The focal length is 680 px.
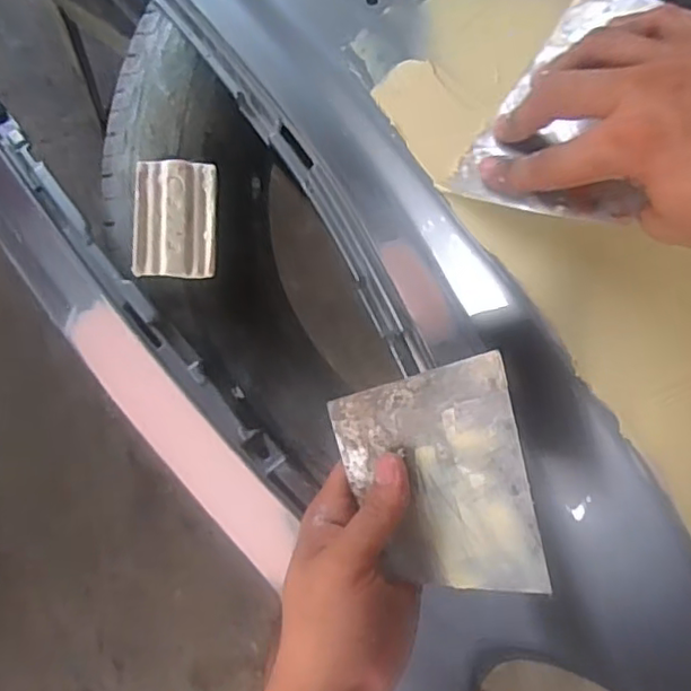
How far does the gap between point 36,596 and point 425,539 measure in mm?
1142

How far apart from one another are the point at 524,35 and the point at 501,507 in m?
0.26

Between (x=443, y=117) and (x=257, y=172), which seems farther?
(x=257, y=172)

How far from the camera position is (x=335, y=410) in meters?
0.34

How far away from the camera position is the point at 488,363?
0.31 m

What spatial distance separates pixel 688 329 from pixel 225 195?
0.28 m

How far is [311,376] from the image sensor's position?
45.5 centimetres

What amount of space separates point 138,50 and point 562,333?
1.047ft

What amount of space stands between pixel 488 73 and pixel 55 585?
121.6 cm

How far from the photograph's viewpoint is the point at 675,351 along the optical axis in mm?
363

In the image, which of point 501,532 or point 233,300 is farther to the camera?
point 233,300

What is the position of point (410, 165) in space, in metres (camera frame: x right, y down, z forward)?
(0.036, -0.099, 0.373)

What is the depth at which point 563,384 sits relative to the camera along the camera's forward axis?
0.36 meters

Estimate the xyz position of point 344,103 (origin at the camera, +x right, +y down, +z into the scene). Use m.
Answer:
(0.000, -0.136, 0.381)

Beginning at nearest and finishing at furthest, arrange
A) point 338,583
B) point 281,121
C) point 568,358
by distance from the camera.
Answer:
1. point 338,583
2. point 568,358
3. point 281,121

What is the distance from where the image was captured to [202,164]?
414 millimetres

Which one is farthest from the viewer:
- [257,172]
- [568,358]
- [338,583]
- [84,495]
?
[84,495]

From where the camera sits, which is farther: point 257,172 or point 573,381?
point 257,172

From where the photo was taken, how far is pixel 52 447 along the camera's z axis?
1.28m

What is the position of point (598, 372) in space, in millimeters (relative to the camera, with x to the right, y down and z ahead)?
(134, 14, 359)

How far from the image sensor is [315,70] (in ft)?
1.26

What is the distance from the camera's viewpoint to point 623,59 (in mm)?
304

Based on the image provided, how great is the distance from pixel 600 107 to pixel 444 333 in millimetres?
139
